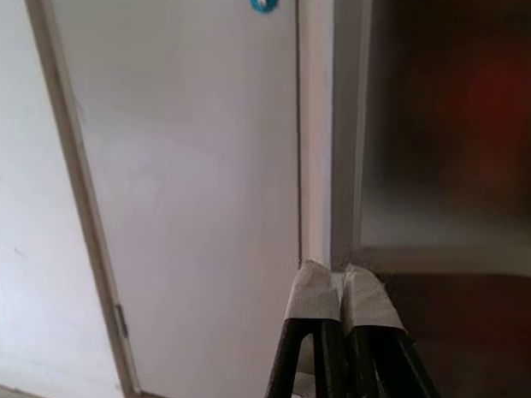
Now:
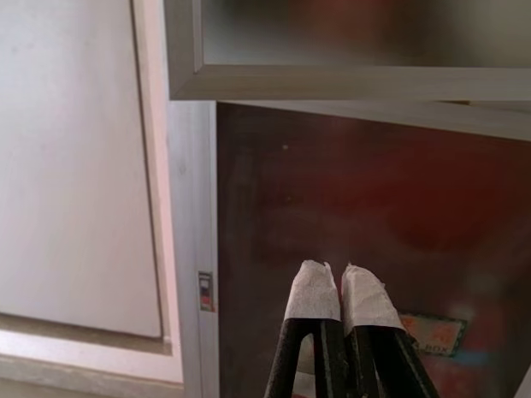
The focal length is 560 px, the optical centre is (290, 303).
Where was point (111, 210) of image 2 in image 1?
[266, 320]
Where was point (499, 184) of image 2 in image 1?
out of view
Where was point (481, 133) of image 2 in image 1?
out of view
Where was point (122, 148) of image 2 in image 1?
[280, 270]
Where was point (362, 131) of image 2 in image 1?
[500, 282]
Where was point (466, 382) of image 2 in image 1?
out of view
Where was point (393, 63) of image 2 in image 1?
[529, 244]
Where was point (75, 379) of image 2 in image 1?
out of view
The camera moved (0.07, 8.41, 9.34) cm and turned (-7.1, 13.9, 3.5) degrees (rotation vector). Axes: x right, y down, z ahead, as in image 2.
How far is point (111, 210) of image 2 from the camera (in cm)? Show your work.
Same point in image 1: (266, 320)
Lens distortion: small
With the camera's turn undone = (266, 320) rotated by (7.1, -13.9, -3.5) degrees = (124, 255)
Disparity in y = 255 − 210 = 45 px
Pixels from centre = 255 − 303 = -48 px
Depth = (focal length × move down − pixels from centre × move ahead) ÷ disparity = (560 × 8.41 − (-48) × 9.34) ÷ 45 = (4709.6 − (-448.32)) ÷ 45 = 5157.92 ÷ 45 = 114.6 cm
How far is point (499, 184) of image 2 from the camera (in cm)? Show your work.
Same point in image 1: out of view, so can't triangulate
Depth ≈ 75.8 cm
